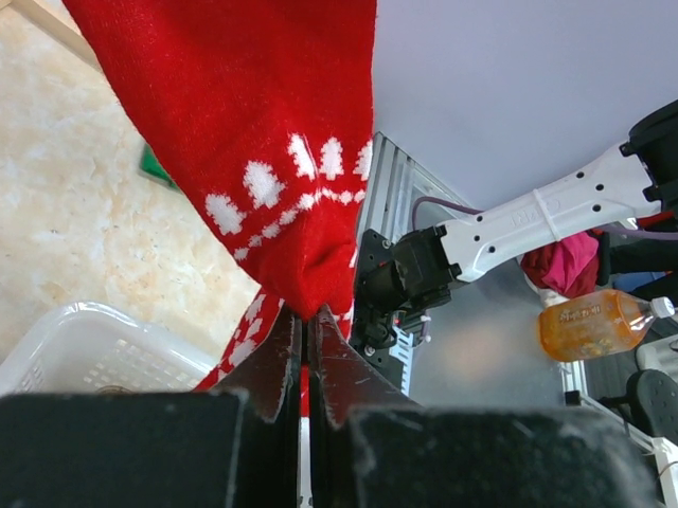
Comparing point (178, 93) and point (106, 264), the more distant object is point (106, 264).
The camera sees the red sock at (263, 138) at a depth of 12.0 cm.
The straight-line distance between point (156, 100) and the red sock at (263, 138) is 2.8 cm.
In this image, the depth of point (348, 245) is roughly 14.0 cm.
